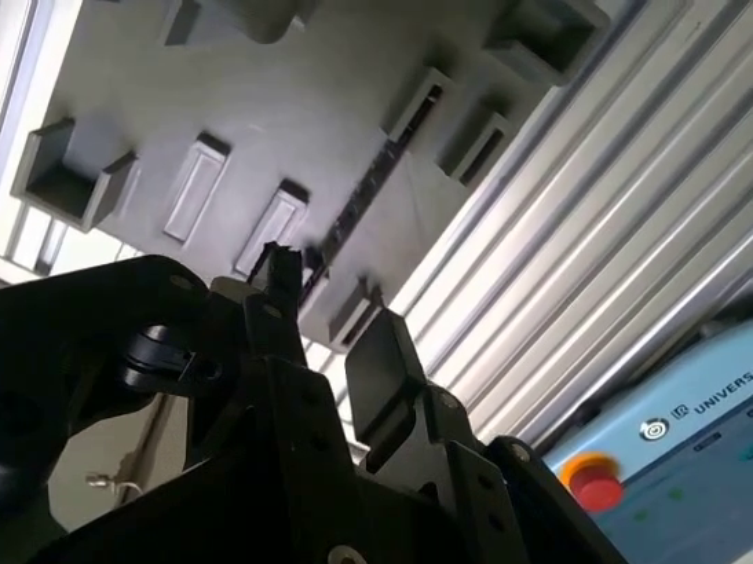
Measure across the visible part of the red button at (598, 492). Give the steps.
Actual size ~ 3.0 cm
Endpoints: (583, 466), (607, 508)
Size in the image = sqrt((607 - 583)**2 + (508 - 466)**2) = 48 px
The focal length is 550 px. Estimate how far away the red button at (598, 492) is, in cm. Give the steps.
Depth = focal length * actual size / size in the image = 550 * 3.0 / 48 = 34.4 cm
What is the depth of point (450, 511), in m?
0.085
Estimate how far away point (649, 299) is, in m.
0.325
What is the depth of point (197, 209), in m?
0.287
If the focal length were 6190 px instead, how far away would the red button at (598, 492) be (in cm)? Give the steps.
Depth = focal length * actual size / size in the image = 6190 * 3.0 / 48 = 386.9 cm
